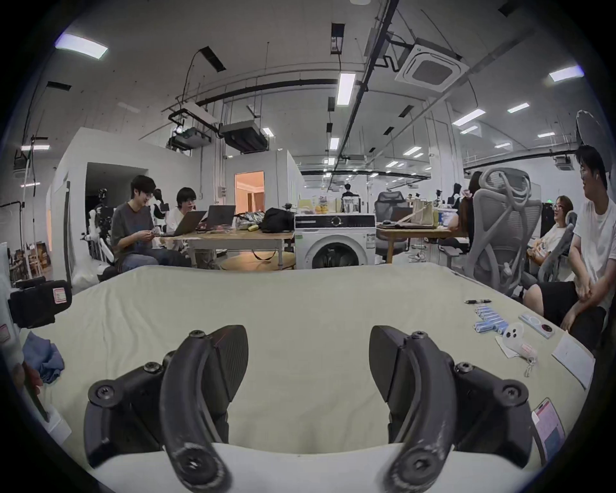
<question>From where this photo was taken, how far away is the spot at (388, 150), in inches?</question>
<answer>284.3in</answer>
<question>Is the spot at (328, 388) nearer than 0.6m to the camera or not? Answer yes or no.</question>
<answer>yes</answer>
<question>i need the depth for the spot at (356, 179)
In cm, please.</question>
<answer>767.2cm</answer>
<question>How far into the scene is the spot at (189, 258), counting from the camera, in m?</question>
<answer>1.359m</answer>
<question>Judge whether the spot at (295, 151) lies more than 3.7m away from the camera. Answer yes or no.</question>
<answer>yes</answer>
